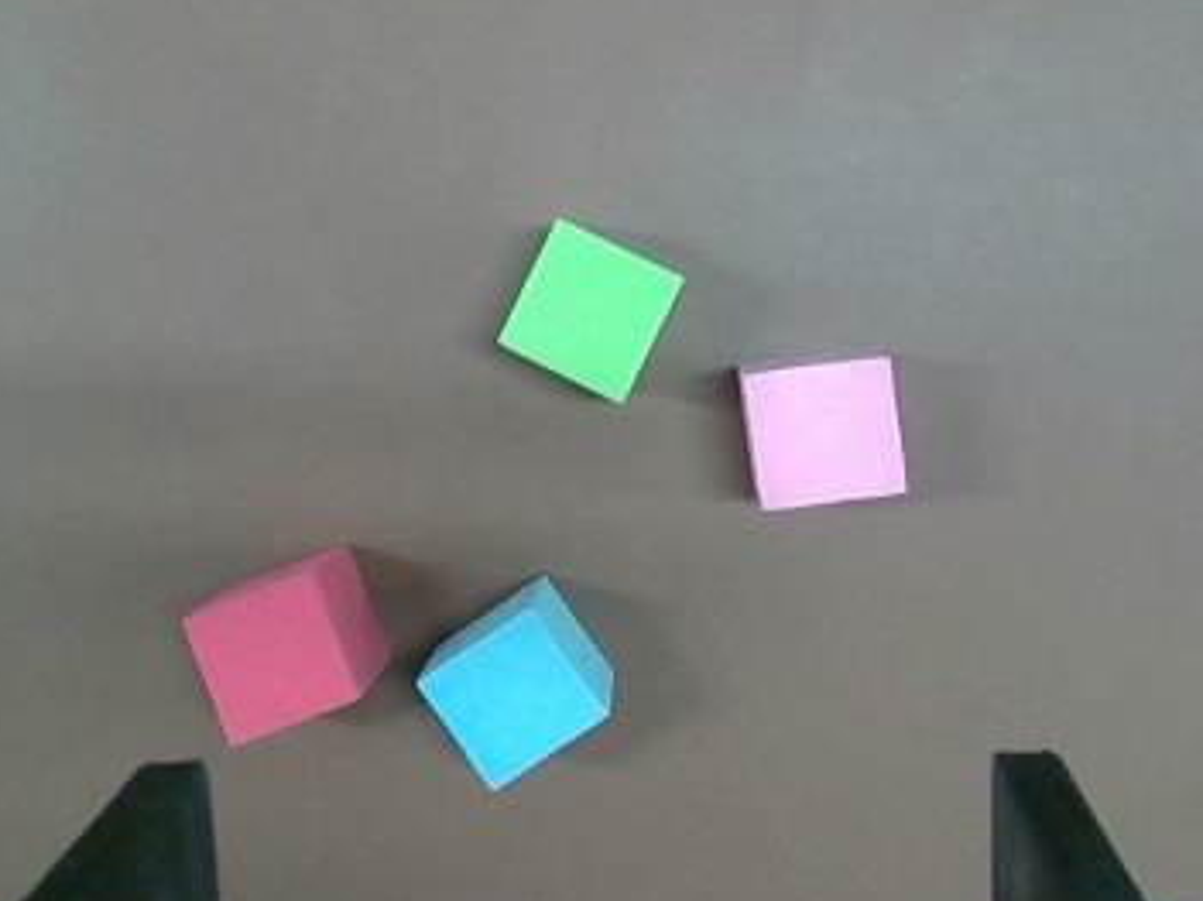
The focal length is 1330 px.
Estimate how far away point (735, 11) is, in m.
0.62
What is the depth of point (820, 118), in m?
0.62
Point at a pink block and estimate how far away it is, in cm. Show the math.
Location: (293, 645)
Edges: (207, 678), (376, 611)
Apparent size = sqrt((376 - 207)**2 + (678 - 611)**2) = 182 px
Actual size ~ 7.7 cm
Distance from the camera = focal length * actual size / apparent size = 1330 * 7.7 / 182 = 56.3 cm
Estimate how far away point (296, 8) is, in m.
0.62
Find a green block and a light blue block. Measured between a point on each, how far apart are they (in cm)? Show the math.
Green block: pixel (591, 313), depth ~ 56.1 cm
Light blue block: pixel (522, 680), depth ~ 56.3 cm
Difference across the image ~ 15.9 cm
Depth difference = 56.3 - 56.1 = 0.2 cm
Distance = sqrt(difference across the image**2 + depth difference**2) = sqrt(15.9**2 + 0.2**2) = 15.9 cm
